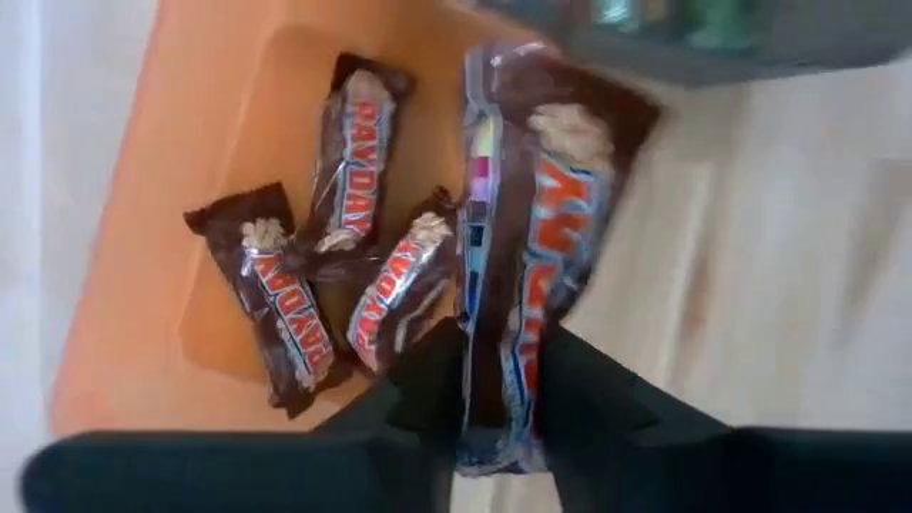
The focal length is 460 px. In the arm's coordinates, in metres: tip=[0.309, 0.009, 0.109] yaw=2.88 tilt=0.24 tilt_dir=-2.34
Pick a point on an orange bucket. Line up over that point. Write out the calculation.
Orange bucket: at (150, 214)
Where the gripper would land: (501, 341)
Gap right in the picture ≈ -0.139 m
Gap up in the picture ≈ 0.026 m
Picture right, in the arm's axes = (cos(yaw), sin(yaw)) = (cos(2.88), sin(2.88)) = (-0.966, 0.259)
Picture up, in the arm's axes = (-sin(yaw), cos(yaw)) = (-0.259, -0.966)
Move = gap right * picture right + gap up * picture up = -0.139 * (-0.966, 0.259) + 0.026 * (-0.259, -0.966) = (0.128, -0.061) m
Target = tip + move = (0.309, 0.009) + (0.128, -0.061) = (0.437, -0.052) m
Distance to move = sqrt(0.128^2 + (-0.061)^2) = 0.142 m
Lined up to begin with (within 0.02 m)? 0.142 >= 0.02, so no
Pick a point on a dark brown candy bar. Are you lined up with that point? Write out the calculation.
Dark brown candy bar: at (530, 257)
Where the gripper would land: (501, 341)
Gap right in the picture ≈ 0.001 m
Gap up in the picture ≈ 0.023 m
Picture right, in the arm's axes = (cos(yaw), sin(yaw)) = (cos(2.88), sin(2.88)) = (-0.966, 0.259)
Picture up, in the arm's axes = (-sin(yaw), cos(yaw)) = (-0.259, -0.966)
Move = gap right * picture right + gap up * picture up = 0.001 * (-0.966, 0.259) + 0.023 * (-0.259, -0.966) = (-0.007, -0.022) m
Target = tip + move = (0.309, 0.009) + (-0.007, -0.022) = (0.302, -0.013) m
Distance to move = sqrt((-0.007)^2 + (-0.022)^2) = 0.023 m
Lined up (within 0.02 m)? 0.023 >= 0.02, so no
